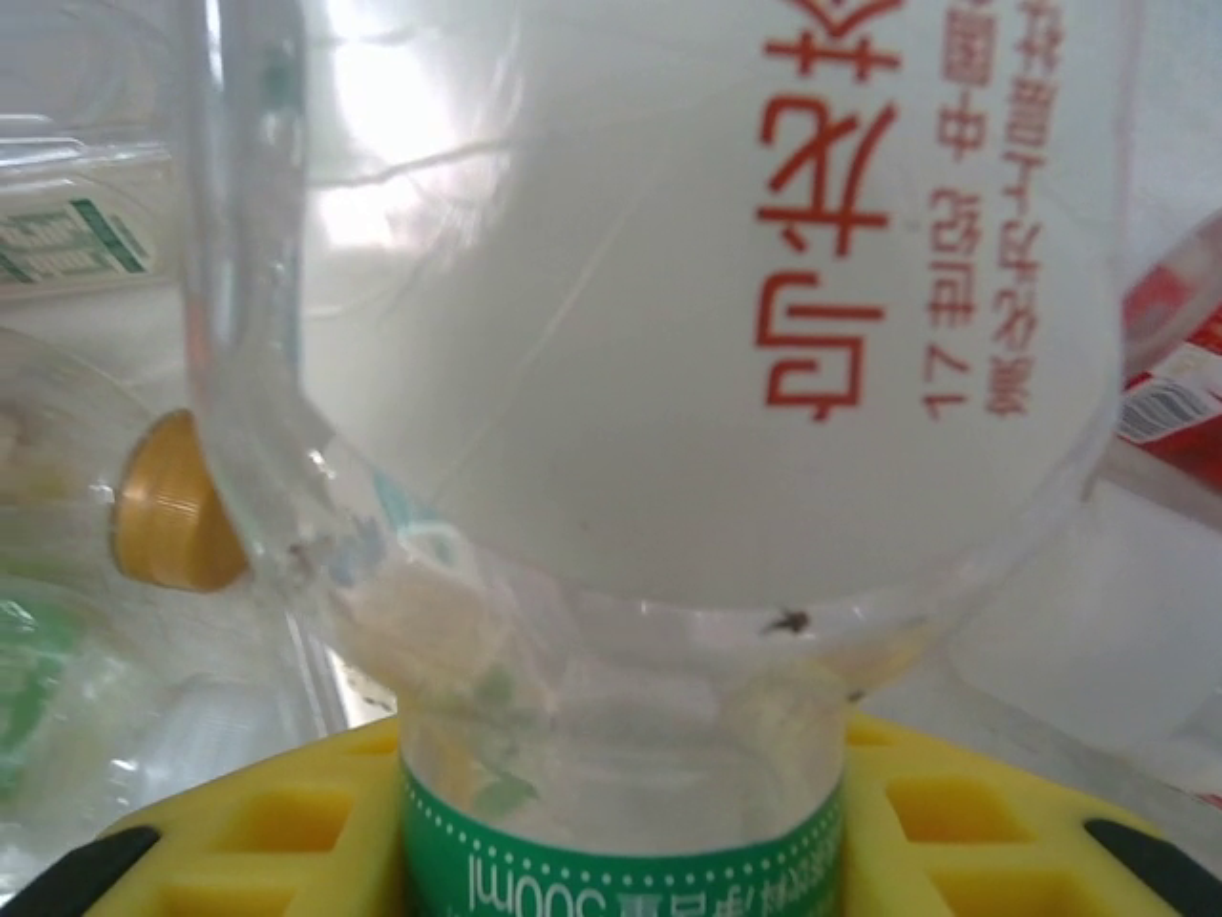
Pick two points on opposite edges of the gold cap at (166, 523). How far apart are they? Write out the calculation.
Real size: about 3.3 cm
Edge pixels: (137, 446), (193, 591)
Size in the image = sqrt((193 - 137)^2 + (591 - 446)^2) = 155 px
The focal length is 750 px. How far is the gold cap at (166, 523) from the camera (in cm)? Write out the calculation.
Depth = focal length * real size / size in the image = 750 * 3.3 / 155 = 16.0 cm
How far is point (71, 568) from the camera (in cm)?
16.6
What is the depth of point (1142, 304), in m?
0.224
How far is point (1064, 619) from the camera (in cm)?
15.7
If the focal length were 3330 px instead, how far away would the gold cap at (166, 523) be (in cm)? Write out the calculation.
Depth = focal length * real size / size in the image = 3330 * 3.3 / 155 = 70.9 cm
